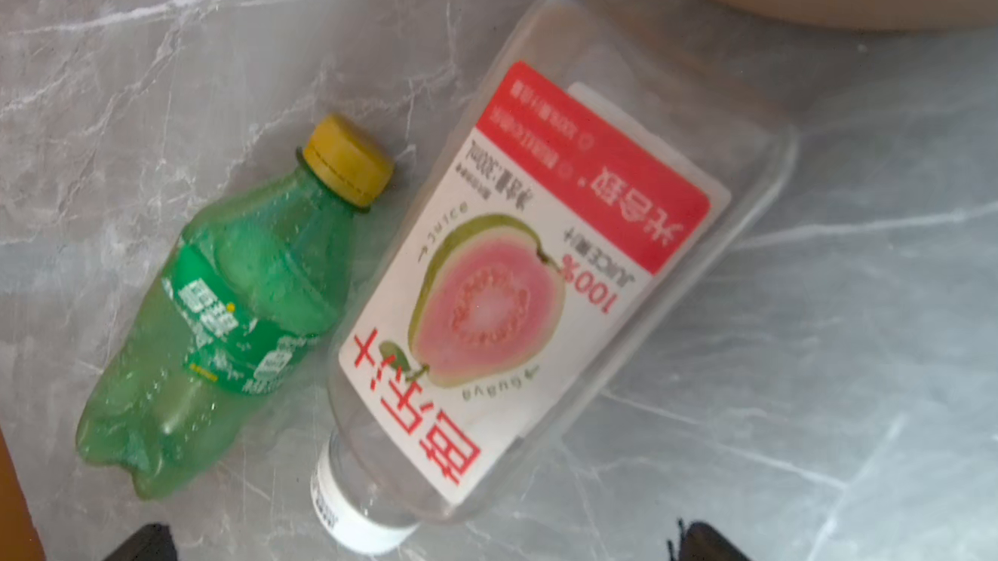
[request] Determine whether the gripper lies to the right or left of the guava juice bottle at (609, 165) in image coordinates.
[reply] left
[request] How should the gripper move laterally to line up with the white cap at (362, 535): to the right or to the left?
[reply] left
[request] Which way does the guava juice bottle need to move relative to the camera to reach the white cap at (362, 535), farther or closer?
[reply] farther
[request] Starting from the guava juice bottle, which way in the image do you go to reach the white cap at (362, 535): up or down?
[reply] down
